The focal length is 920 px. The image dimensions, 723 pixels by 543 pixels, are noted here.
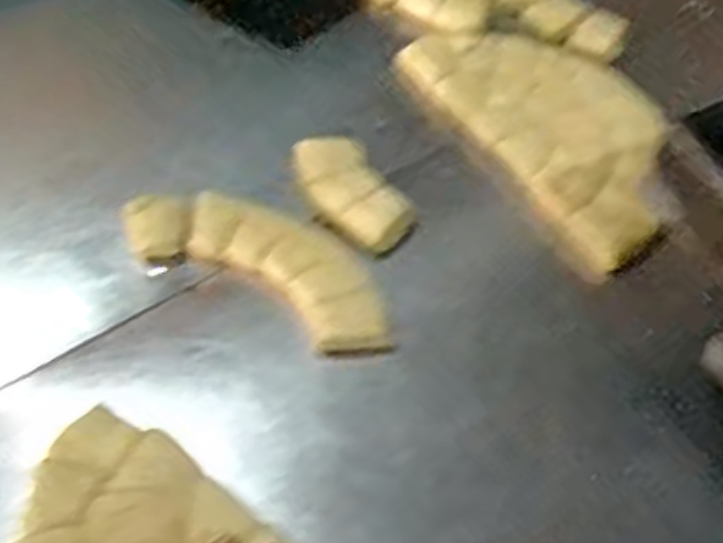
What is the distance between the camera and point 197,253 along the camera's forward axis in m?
0.757

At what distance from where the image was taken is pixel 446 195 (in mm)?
822

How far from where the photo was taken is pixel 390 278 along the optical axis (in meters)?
0.747

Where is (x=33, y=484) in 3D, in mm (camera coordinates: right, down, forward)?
(-222, 144, 618)

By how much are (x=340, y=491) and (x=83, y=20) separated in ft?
2.219

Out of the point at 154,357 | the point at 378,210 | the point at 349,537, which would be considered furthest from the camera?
the point at 378,210

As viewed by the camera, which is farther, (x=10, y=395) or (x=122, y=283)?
(x=122, y=283)

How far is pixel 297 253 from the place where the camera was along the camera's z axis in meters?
0.749

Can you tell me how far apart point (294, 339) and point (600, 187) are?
29.9cm

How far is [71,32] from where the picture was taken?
41.73 inches

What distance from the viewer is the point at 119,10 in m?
1.047

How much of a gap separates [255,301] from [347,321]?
0.078 meters

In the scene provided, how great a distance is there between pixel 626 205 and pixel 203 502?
42.6 cm

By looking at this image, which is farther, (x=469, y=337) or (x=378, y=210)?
(x=378, y=210)

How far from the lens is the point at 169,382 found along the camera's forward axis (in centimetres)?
68.4

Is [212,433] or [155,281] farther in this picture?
[155,281]

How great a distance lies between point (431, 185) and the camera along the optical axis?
833 millimetres

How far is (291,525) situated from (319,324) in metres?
0.158

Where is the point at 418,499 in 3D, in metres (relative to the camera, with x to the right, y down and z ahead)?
(0.039, 0.158, 0.634)

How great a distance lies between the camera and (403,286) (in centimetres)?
74.4

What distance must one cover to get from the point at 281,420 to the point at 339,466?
56mm

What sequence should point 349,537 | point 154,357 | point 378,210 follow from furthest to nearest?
point 378,210
point 154,357
point 349,537

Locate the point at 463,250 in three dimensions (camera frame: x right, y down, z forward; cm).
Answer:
(8.5, -1.8, 76.6)
